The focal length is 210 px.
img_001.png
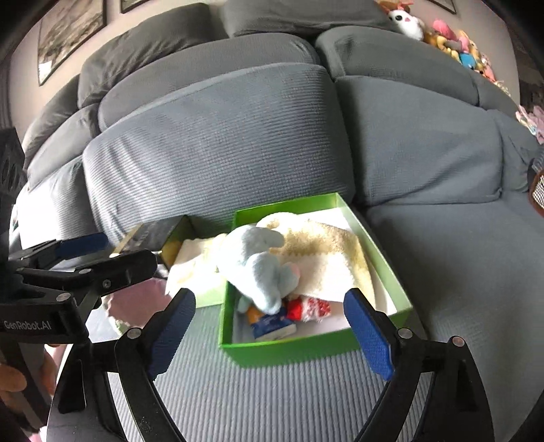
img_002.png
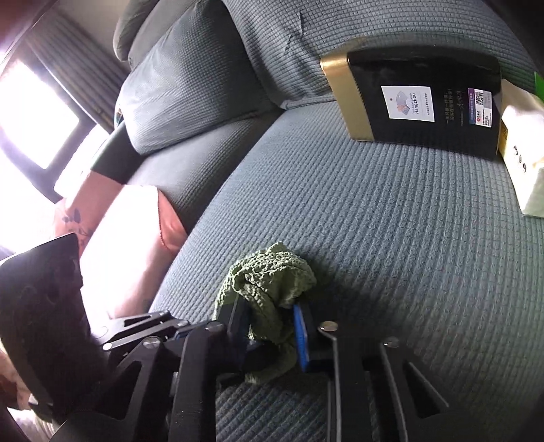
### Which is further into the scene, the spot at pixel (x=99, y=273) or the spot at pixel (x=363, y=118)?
The spot at pixel (x=99, y=273)

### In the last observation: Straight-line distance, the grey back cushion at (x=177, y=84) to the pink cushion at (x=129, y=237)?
13.2 inches

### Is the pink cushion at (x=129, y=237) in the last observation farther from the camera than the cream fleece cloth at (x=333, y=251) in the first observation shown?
Yes

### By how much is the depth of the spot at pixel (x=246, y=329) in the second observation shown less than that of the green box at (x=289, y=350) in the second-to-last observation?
4.1 inches

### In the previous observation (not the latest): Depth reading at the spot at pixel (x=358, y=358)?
8.1 inches

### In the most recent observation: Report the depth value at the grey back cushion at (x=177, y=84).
13.3 inches

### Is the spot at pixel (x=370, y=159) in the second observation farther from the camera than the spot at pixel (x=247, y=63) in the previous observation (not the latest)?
No

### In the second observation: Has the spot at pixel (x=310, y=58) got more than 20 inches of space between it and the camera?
No

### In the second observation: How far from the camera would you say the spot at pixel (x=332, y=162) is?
7.4 inches

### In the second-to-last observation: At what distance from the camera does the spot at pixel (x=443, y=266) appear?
11.3 inches

